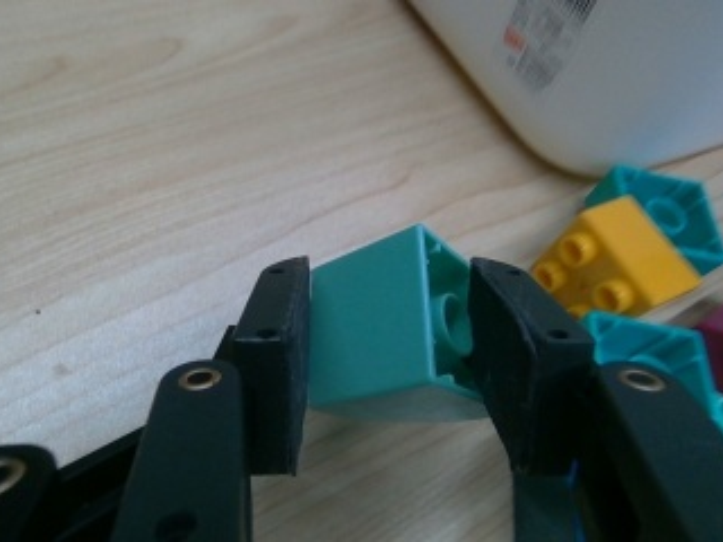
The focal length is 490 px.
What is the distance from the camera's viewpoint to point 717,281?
0.179 metres

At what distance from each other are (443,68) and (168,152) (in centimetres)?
12.0

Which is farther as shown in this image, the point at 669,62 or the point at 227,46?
the point at 227,46

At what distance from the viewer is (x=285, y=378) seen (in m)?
0.074

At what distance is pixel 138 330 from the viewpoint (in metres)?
0.130

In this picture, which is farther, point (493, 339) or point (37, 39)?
point (37, 39)

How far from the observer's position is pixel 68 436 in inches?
4.48

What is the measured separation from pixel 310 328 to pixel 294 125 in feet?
0.329

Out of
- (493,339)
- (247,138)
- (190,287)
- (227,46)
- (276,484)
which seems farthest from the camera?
(227,46)

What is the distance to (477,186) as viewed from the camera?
0.588 feet

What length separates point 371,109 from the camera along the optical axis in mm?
189

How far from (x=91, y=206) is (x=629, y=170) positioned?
17.2cm

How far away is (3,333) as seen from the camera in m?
0.122

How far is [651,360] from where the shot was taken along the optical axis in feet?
0.438

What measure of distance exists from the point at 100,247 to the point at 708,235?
0.186 metres

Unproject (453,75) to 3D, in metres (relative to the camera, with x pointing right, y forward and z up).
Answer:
(0.038, 0.208, 0.083)

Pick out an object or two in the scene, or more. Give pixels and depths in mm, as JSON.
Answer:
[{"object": "printed label", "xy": [545, 39], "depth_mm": 154}, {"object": "teal brick", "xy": [371, 328], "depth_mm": 93}, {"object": "yellow-orange brick", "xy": [613, 256], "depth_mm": 134}]

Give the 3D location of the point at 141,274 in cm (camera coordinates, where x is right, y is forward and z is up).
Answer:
(-6.3, 13.7, -0.1)
